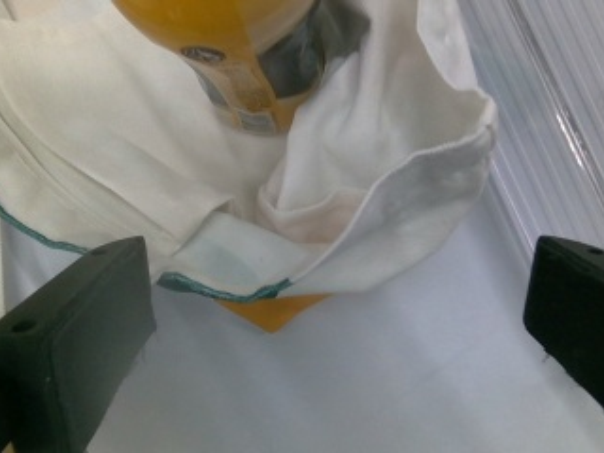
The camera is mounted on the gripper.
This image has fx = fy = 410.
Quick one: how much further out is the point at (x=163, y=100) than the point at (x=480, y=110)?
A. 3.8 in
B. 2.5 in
A
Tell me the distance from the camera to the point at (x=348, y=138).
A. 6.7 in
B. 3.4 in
A
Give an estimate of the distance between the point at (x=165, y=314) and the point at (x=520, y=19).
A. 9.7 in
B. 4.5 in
A
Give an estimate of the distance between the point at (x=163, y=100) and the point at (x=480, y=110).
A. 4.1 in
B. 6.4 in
B
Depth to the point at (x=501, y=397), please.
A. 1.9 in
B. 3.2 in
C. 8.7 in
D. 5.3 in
C
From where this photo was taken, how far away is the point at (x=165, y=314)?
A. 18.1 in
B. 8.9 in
B
